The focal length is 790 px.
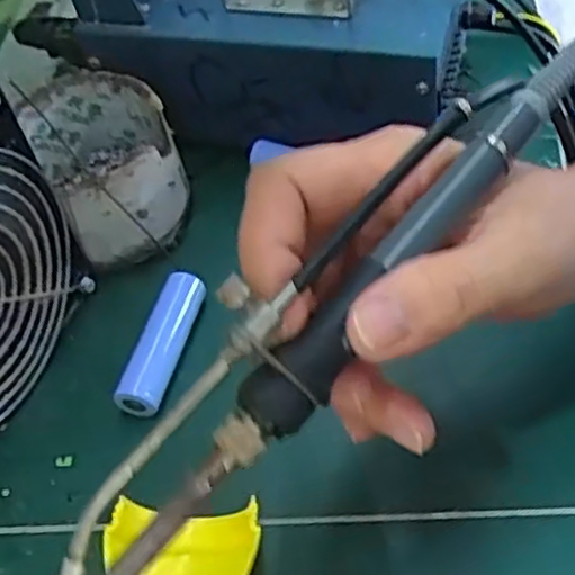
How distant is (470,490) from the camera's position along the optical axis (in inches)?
11.41

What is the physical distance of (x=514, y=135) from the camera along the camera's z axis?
0.221m

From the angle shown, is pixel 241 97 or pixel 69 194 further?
pixel 241 97

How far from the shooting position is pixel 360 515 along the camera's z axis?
0.959 feet

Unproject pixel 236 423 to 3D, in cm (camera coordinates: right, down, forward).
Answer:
(-1.3, 3.5, 20.4)

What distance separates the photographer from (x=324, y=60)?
0.368 metres

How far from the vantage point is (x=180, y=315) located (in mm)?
350

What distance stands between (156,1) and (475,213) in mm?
243

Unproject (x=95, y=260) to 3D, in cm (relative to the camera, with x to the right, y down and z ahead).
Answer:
(-8.8, -1.2, 37.8)

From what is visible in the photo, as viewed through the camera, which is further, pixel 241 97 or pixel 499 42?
pixel 499 42

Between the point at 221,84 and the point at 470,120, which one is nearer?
the point at 470,120

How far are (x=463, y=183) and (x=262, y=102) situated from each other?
202 millimetres

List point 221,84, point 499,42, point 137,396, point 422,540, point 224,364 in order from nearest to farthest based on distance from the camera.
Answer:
1. point 224,364
2. point 422,540
3. point 137,396
4. point 221,84
5. point 499,42

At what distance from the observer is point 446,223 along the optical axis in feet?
0.714

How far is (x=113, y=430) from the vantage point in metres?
0.331

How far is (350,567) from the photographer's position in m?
0.284

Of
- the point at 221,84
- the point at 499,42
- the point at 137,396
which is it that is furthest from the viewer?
the point at 499,42

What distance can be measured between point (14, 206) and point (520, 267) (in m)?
0.199

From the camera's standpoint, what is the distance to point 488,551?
27.8 centimetres

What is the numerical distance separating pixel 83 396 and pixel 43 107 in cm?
15.3

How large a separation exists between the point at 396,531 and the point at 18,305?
0.174 metres

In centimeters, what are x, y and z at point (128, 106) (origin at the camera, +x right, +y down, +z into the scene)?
(-7.7, -8.8, 40.4)

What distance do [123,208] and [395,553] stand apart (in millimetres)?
189
